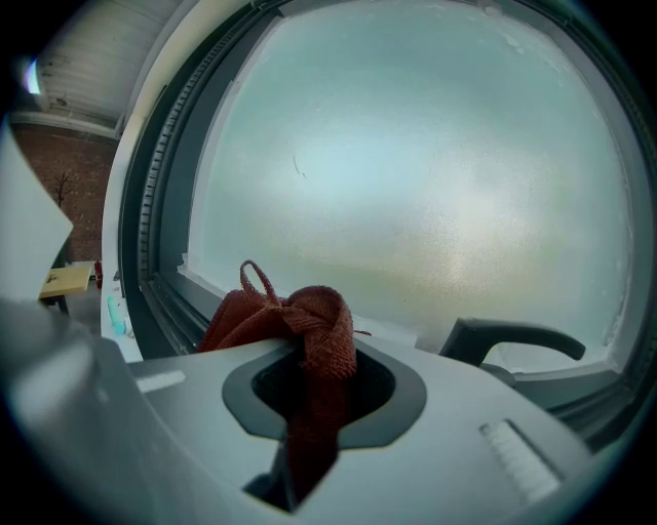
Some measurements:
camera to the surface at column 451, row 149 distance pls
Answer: about 8.9 cm
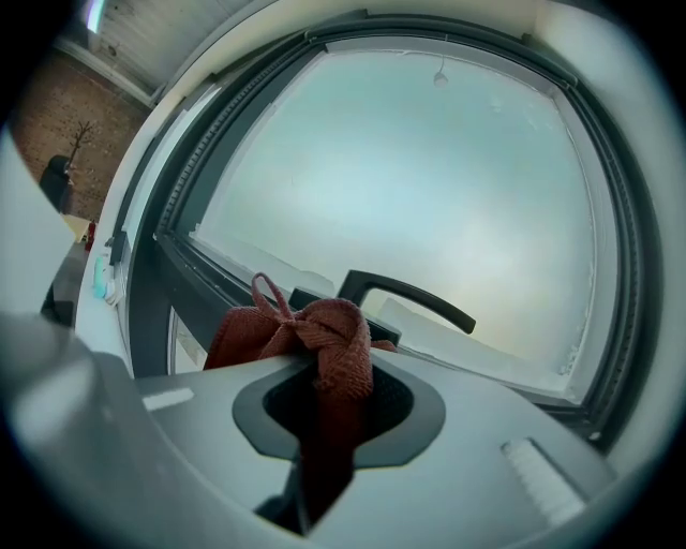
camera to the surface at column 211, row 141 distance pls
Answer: about 23.9 cm
